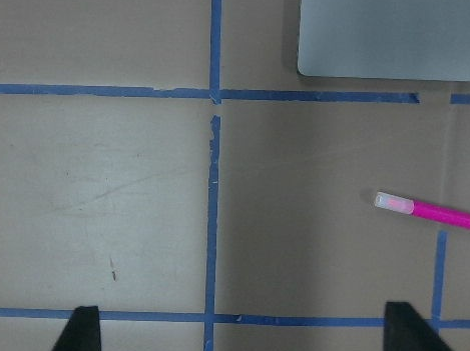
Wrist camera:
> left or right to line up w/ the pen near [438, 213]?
right
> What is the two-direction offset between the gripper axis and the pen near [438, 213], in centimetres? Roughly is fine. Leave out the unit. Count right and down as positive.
[22, 4]
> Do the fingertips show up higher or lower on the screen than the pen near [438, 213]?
lower
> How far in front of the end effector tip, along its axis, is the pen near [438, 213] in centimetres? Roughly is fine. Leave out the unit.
31
